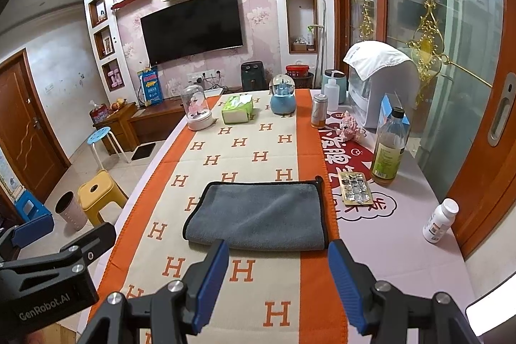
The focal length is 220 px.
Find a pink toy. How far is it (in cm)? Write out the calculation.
Pixel: (349, 127)
Opposite edges: (339, 123), (360, 135)
Size in pixels = sqrt((360 - 339)^2 + (135 - 123)^2) = 24 px
Physical size ≈ 7.5 cm
Distance from the camera = focal length * physical size / size in pixels = 220 * 7.5 / 24 = 68.8 cm
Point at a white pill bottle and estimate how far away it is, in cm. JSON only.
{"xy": [443, 217], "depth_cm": 34.1}
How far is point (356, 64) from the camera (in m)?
0.589
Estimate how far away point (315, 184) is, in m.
0.521
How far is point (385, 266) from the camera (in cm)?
37.1
